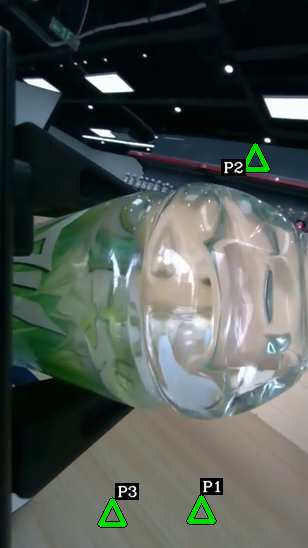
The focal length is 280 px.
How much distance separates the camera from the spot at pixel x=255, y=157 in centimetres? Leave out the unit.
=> 181.0
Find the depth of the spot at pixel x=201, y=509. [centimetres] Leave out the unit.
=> 22.4
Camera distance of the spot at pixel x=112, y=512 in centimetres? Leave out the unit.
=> 19.5
